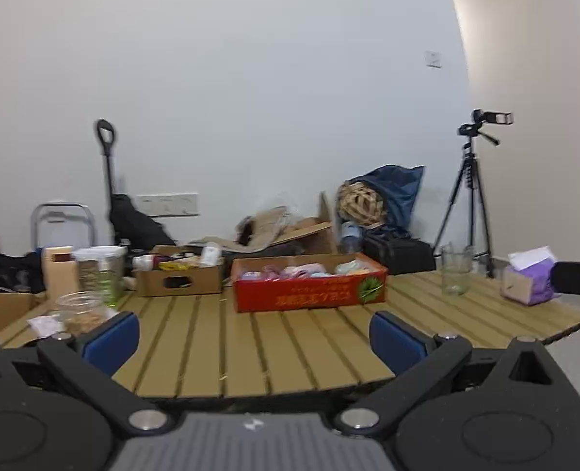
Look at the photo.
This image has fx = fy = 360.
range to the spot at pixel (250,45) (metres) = 1.40
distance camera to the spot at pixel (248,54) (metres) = 1.41
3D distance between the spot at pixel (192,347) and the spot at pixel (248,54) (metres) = 1.28
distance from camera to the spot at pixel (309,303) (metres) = 0.75
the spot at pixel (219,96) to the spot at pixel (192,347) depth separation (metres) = 0.85
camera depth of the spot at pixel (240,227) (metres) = 1.33
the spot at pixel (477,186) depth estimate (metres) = 1.34
